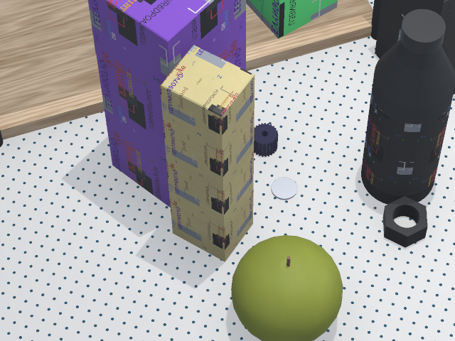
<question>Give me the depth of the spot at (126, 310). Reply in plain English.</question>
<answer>100.7 cm.</answer>
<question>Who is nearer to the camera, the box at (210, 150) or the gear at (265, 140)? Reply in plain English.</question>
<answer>The box is nearer the lens.</answer>
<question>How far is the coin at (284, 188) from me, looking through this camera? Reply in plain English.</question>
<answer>The coin at (284, 188) sits about 106.4 cm away.</answer>
